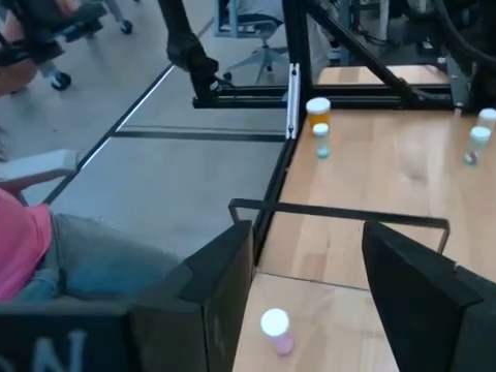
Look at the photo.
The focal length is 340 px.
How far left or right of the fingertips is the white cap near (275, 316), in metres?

Compared with the fingertips, the white cap near (275, 316) sits off to the side by 0.012 m left.

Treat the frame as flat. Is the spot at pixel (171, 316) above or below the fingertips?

In the frame, the spot at pixel (171, 316) is below the fingertips.

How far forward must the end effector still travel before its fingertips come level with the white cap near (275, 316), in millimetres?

Ignoring sideways offset, the white cap near (275, 316) is ahead of the fingertips along the approach axis by 159 mm.

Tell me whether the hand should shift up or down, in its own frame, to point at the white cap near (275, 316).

In the gripper's own frame, the vertical direction toward the white cap near (275, 316) is down.

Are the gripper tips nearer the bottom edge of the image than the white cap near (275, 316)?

No.

